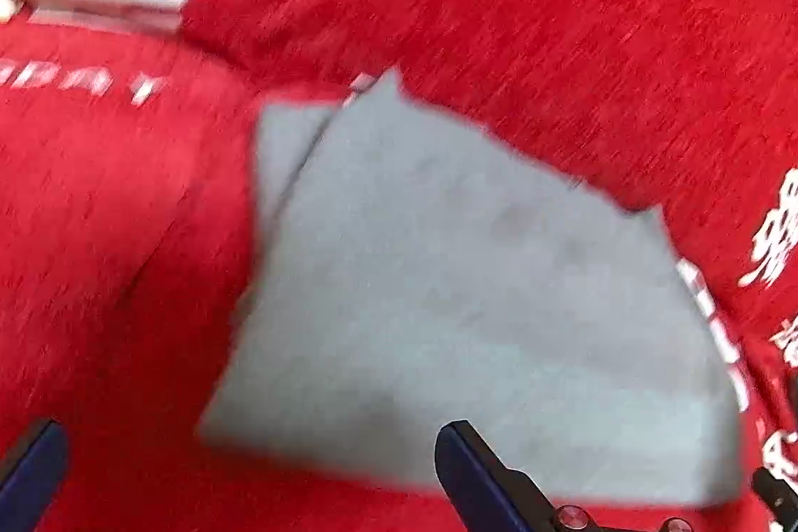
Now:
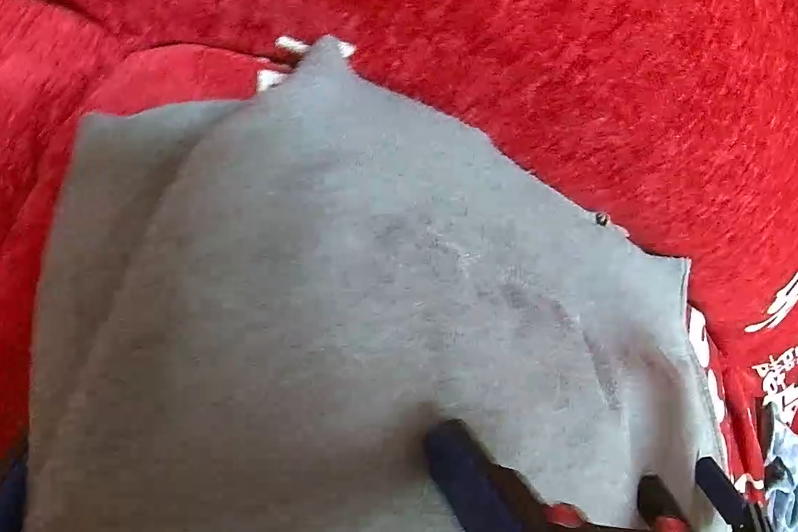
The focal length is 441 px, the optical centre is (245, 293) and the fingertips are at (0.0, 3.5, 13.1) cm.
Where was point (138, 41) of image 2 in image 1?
[268, 81]
